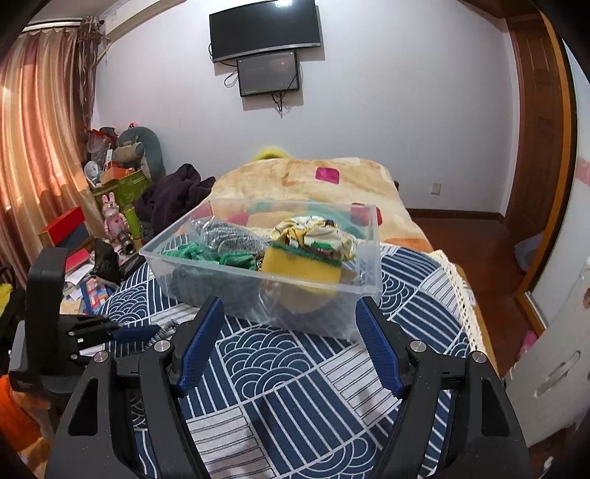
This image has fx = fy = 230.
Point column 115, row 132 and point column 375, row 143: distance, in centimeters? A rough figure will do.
About 221 cm
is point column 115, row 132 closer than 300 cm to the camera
Yes
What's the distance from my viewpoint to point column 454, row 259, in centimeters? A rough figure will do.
About 118 cm
